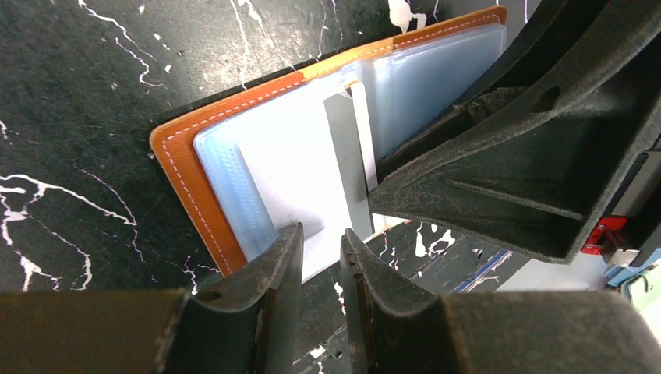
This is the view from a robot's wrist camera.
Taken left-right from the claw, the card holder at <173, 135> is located 1.9 in to the left.
